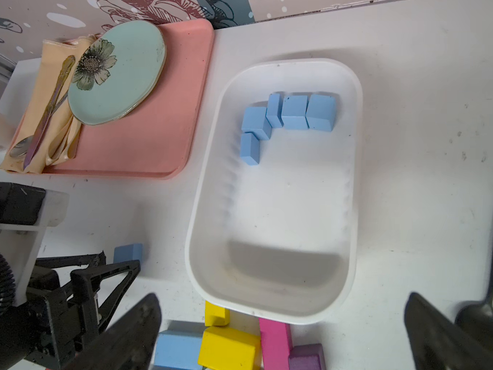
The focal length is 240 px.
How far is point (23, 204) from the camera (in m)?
0.20
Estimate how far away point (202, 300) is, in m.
0.29
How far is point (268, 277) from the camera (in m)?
0.28
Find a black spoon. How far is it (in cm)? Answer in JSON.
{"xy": [479, 319], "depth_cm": 21.3}
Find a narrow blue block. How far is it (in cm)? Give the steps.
Pixel: (254, 124)
Opposite edges: (242, 123), (269, 123)
Size in pixels = 269 − 242 = 27 px
Actual size ≈ 3.4 cm
Distance from the camera = focal length × actual size / size in pixels = 240 × 3.4 / 27 = 30.2 cm
